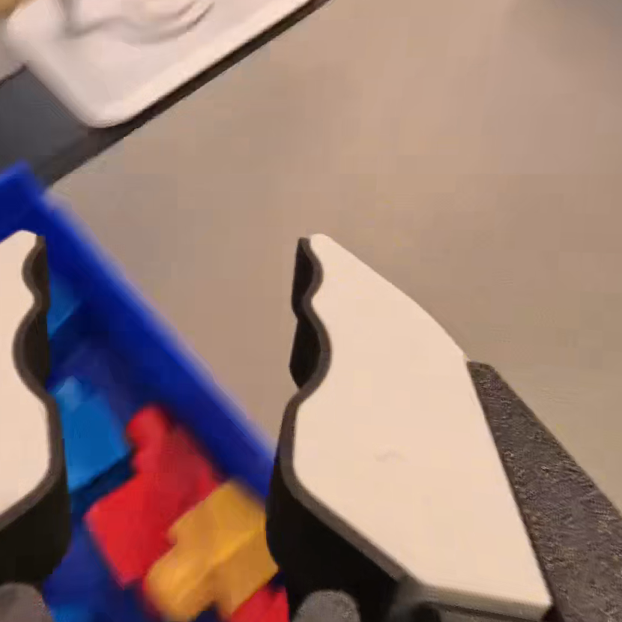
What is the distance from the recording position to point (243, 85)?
43.2 centimetres

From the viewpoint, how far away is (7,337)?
86 millimetres

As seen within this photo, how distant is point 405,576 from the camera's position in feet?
0.22

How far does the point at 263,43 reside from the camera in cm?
45.3
